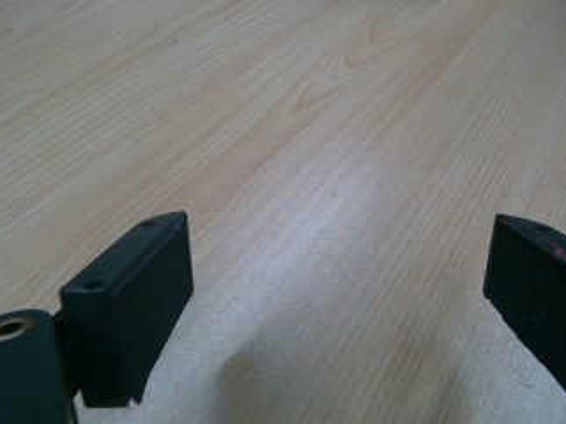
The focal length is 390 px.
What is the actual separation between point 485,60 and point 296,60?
0.105m

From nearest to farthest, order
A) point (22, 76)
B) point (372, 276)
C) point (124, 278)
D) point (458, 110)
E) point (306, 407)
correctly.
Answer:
point (124, 278) → point (306, 407) → point (372, 276) → point (458, 110) → point (22, 76)

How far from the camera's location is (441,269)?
12.8cm

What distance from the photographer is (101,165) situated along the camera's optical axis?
175 millimetres

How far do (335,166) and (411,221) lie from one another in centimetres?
4.0

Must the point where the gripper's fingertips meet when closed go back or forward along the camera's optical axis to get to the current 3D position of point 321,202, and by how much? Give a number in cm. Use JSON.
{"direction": "forward", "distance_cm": 3.8}

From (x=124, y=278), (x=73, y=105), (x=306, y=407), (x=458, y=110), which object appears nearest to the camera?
(x=124, y=278)

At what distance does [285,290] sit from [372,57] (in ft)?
0.496

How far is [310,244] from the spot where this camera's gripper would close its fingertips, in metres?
0.027

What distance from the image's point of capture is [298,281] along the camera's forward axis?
0.130 metres

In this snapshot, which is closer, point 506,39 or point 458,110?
point 458,110

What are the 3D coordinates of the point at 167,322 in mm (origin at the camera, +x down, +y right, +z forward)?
(24, -25, 83)

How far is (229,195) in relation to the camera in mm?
157

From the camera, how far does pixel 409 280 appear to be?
0.417 ft

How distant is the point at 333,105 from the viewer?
7.46 inches

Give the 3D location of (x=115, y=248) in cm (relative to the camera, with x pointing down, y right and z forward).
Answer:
(0.7, -3.3, 7.7)

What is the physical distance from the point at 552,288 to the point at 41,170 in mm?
193

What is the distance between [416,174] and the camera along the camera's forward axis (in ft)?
0.514

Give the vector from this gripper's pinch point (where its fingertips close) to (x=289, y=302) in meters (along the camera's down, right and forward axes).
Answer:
(0.022, -0.013, 0.013)

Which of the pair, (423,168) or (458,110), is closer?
(423,168)

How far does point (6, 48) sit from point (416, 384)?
298 millimetres

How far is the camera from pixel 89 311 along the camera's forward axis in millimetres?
63

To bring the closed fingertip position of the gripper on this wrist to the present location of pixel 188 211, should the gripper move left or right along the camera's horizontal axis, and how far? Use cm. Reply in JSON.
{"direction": "left", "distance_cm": 5.3}

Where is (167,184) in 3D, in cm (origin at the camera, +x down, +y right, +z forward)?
(-1.2, -4.8, 16.4)

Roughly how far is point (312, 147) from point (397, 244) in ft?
0.199

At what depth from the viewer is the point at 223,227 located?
5.81 inches

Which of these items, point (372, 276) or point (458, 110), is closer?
point (372, 276)
